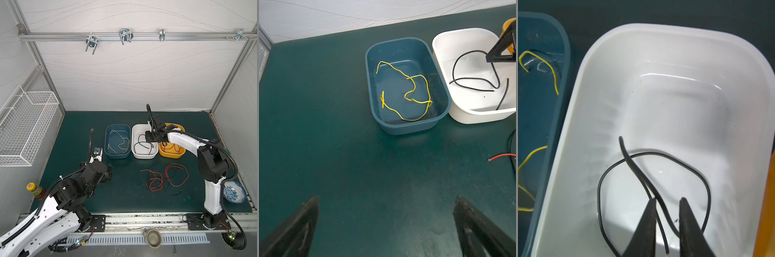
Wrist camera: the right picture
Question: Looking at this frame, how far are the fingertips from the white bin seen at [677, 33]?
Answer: approx. 4.8 inches

